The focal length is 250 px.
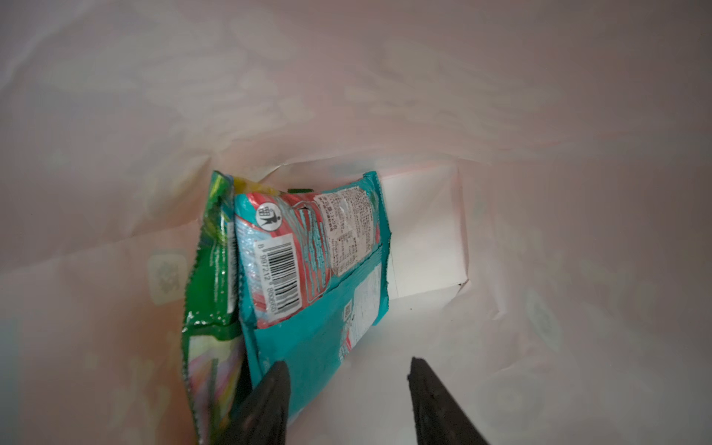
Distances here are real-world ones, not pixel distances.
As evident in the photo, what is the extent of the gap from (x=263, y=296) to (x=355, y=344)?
0.413ft

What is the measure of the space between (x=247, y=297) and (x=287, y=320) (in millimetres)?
25

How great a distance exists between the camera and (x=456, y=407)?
0.225 ft

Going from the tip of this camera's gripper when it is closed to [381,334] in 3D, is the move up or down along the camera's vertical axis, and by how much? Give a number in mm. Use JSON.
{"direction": "down", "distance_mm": 39}

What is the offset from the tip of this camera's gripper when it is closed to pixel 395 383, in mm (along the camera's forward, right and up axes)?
(114, 37, -69)

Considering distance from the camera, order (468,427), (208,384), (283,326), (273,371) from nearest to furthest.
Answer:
(468,427) < (273,371) < (208,384) < (283,326)

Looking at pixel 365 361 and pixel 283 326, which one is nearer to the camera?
pixel 283 326

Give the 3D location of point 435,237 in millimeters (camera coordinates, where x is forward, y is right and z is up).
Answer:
(252, 84, -6)

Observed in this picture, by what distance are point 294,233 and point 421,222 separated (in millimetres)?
158

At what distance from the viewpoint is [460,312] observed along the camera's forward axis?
22.9cm

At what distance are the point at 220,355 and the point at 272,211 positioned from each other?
0.06 m

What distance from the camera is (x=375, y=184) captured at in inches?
9.42

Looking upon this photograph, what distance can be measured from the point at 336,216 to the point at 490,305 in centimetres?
16.2

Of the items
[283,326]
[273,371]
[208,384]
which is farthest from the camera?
[283,326]

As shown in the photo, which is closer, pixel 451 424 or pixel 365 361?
pixel 451 424

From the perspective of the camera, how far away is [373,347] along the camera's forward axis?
22.6 centimetres

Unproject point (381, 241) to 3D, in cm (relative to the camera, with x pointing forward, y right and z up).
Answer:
(23.7, 2.8, -0.9)

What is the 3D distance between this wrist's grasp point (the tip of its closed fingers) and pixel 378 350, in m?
0.14

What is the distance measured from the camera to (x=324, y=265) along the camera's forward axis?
155 millimetres

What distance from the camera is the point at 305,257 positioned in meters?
0.14

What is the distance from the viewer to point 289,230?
5.00 inches

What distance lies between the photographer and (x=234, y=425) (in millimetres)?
64

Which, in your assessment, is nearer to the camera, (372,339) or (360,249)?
(360,249)

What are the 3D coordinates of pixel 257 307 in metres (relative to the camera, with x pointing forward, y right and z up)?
(0.116, -0.044, -0.033)

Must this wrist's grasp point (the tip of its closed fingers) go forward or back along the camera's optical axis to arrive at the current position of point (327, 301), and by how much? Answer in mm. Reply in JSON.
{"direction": "forward", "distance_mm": 60}

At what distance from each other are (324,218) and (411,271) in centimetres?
12.7

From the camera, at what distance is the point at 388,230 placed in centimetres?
25.2
